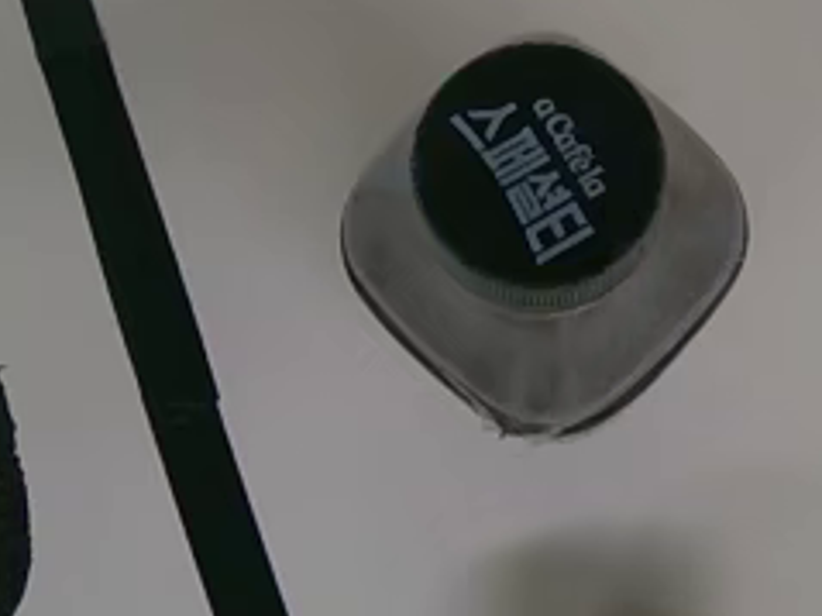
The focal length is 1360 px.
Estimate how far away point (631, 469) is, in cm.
36.2
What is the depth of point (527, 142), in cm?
20.5
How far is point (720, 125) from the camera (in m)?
0.38
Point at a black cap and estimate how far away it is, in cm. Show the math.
Location: (534, 149)
Endpoints: (483, 56), (600, 290)
Apparent size = √((600 - 483)² + (290 - 56)²) = 262 px
Actual size ≈ 4.0 cm
Distance = focal length × actual size / apparent size = 1360 × 4.0 / 262 = 20.8 cm
